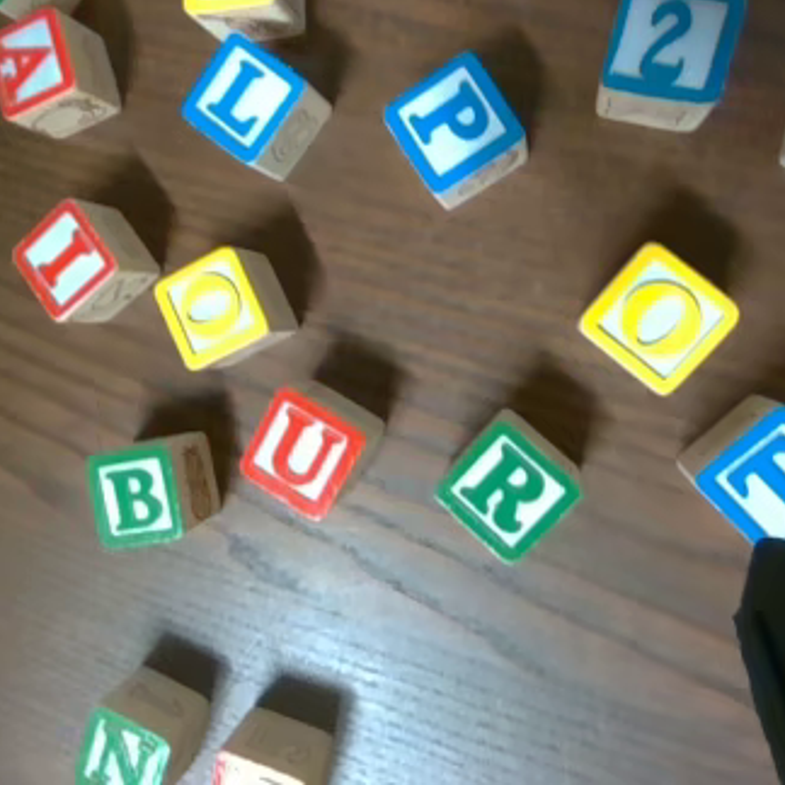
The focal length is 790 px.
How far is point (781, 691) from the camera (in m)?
0.088
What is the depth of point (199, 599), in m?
0.276
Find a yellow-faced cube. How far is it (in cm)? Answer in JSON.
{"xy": [657, 321], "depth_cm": 20.3}
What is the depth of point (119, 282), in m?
0.256
